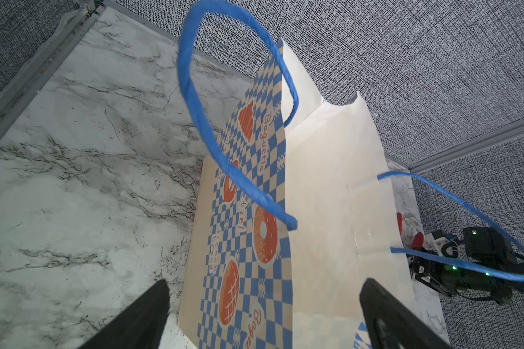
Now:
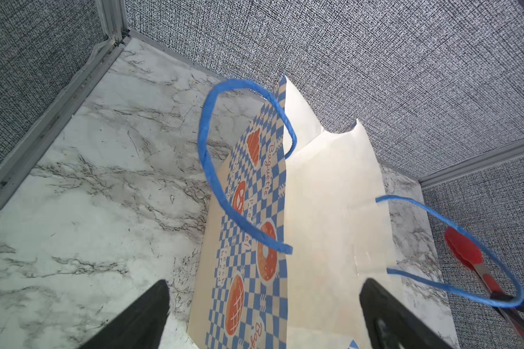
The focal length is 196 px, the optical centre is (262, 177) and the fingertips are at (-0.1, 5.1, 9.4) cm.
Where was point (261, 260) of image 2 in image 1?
[258, 242]
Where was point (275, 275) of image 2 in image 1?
[275, 256]
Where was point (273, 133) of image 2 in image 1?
[270, 101]
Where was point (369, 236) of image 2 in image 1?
[371, 215]
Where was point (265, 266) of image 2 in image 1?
[263, 248]
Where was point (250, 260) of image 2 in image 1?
[245, 243]
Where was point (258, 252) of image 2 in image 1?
[254, 233]
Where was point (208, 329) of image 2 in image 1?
[201, 320]
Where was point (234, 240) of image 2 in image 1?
[226, 224]
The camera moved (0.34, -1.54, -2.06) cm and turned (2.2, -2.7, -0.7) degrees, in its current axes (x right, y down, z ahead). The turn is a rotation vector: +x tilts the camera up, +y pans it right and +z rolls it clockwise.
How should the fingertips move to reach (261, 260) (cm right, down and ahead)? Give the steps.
Match in image 1: (258, 242)
Lens distortion: small, but non-square pixels can throw off triangulation
Depth by eye ≈ 17.4 cm
Right of the camera ≈ -0.1 cm
Down from the camera ≈ 6.9 cm
From the fingertips = (right, down, depth) - fingertips = (-0.1, 6.9, 17.4) - (-0.1, 5.1, 9.4) = (0.0, 1.8, 8.0) cm
Between the fingers? no
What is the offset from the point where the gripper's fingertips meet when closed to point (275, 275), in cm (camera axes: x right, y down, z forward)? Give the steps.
Match in image 1: (275, 256)
Lens distortion: small, but non-square pixels can throw off triangulation
Depth by eye ≈ 15.1 cm
Right of the camera ≈ 1.0 cm
Down from the camera ≈ 7.1 cm
From the fingertips = (right, down, depth) - fingertips = (1.0, 7.1, 15.1) - (-0.1, 5.1, 9.4) = (1.1, 2.0, 5.7) cm
Between the fingers? no
